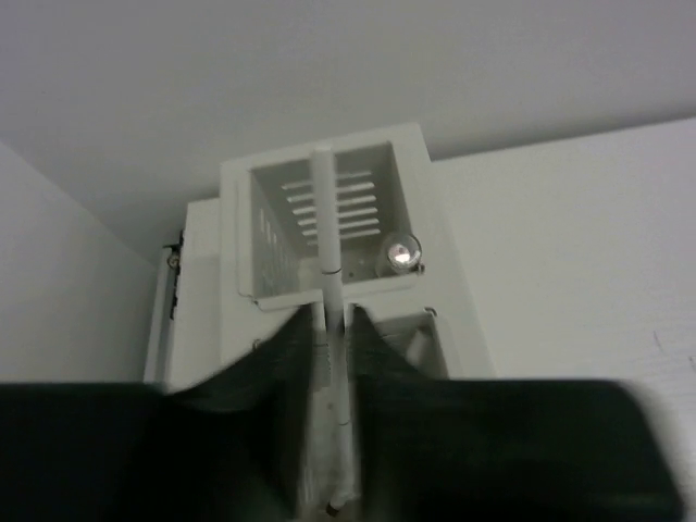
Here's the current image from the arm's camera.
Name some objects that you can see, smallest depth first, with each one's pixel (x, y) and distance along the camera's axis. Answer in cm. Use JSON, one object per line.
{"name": "clear glass bulb", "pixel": [399, 253], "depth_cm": 17.9}
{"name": "white plastic basket", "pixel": [276, 210], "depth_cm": 25.1}

